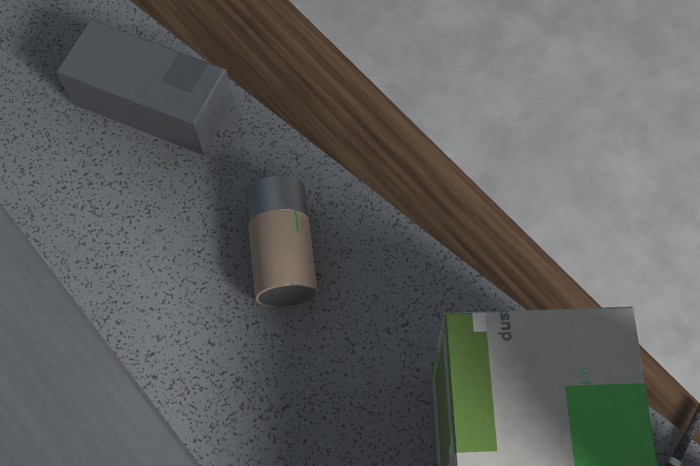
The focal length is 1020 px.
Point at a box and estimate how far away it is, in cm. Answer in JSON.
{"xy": [146, 86], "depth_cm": 44.7}
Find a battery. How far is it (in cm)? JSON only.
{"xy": [280, 242], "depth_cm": 42.0}
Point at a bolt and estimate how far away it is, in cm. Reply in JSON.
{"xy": [685, 440], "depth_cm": 40.5}
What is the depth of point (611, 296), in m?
1.122
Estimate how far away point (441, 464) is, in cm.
38.7
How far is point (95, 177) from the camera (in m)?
0.462
